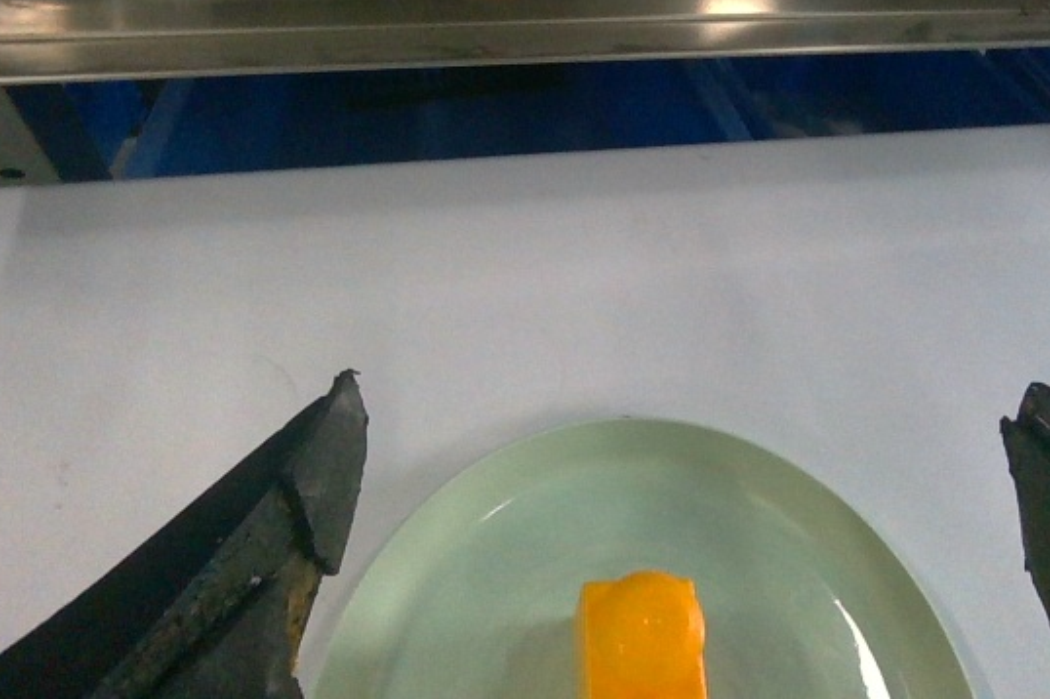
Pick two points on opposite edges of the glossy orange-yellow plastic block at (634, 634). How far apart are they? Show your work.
Physical span ≈ 3.1 cm
Endpoints: (576, 634), (703, 634)
Span in the image = 703 - 576 = 127 px
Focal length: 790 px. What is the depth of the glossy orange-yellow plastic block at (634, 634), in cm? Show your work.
Distance = focal length × physical span / span in the image = 790 × 3.1 / 127 = 19.3 cm
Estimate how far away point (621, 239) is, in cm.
35.0
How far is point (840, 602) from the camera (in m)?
0.248
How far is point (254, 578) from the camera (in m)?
0.077
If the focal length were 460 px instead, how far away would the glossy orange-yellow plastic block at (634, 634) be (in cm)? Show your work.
Distance = focal length × physical span / span in the image = 460 × 3.1 / 127 = 11.2 cm
